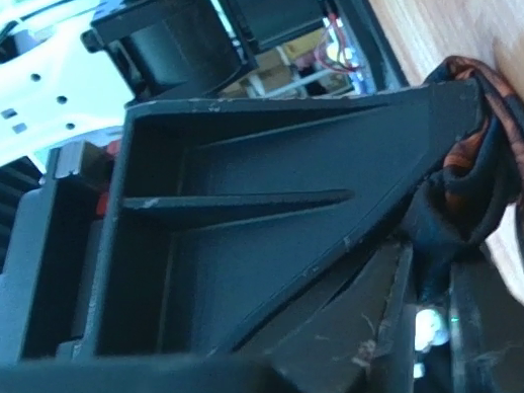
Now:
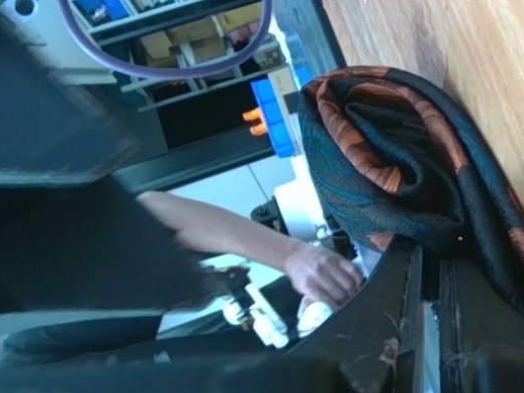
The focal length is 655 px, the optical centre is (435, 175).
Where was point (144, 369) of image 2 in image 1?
on the gripper
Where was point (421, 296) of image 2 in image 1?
on the gripper
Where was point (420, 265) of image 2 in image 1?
on the gripper
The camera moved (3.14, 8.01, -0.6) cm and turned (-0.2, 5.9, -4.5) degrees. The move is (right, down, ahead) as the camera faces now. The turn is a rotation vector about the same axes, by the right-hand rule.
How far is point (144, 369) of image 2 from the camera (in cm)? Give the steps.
Match in image 1: it moves with the camera, so can't triangulate
Depth ≈ 3.5 cm
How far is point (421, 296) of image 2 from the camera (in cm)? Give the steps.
Match in image 1: it moves with the camera, so can't triangulate
Depth ≈ 10.8 cm
